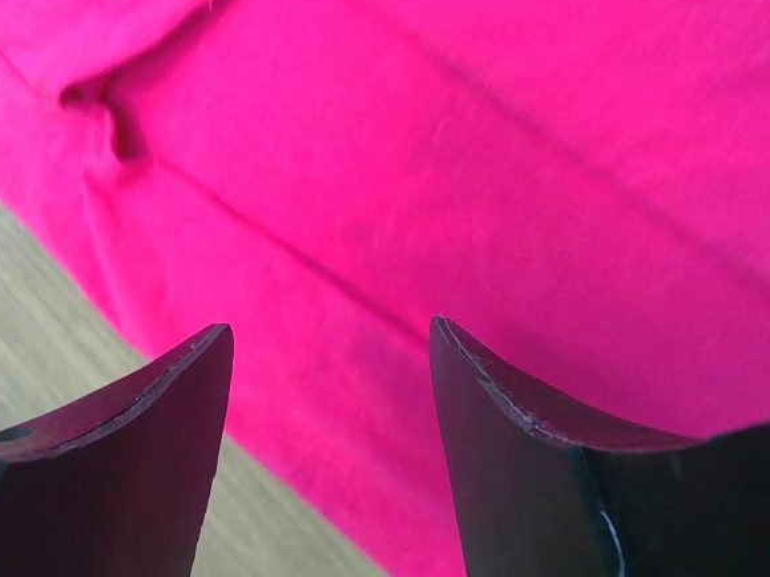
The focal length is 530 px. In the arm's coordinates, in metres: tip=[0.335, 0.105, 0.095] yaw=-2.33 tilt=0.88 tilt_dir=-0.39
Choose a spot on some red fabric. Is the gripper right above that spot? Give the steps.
Red fabric: at (508, 137)
Spot straight below the gripper: (396, 300)
Offset right in the image ~ 0.042 m
Offset up in the image ~ 0.059 m
Image right, in the arm's axes = (cos(yaw), sin(yaw)) = (cos(-2.33), sin(-2.33)) = (-0.688, -0.725)
Image up, in the arm's axes = (-sin(yaw), cos(yaw)) = (0.725, -0.688)
Move = offset right * image right + offset up * image up = 0.042 * (-0.688, -0.725) + 0.059 * (0.725, -0.688) = (0.014, -0.071) m
Target = tip + move = (0.335, 0.105) + (0.014, -0.071) = (0.349, 0.034) m
Length of the move = sqrt(0.014**2 + (-0.071)**2) = 0.072 m
Lined up (within 0.02 m)? 0.072 >= 0.02, so no
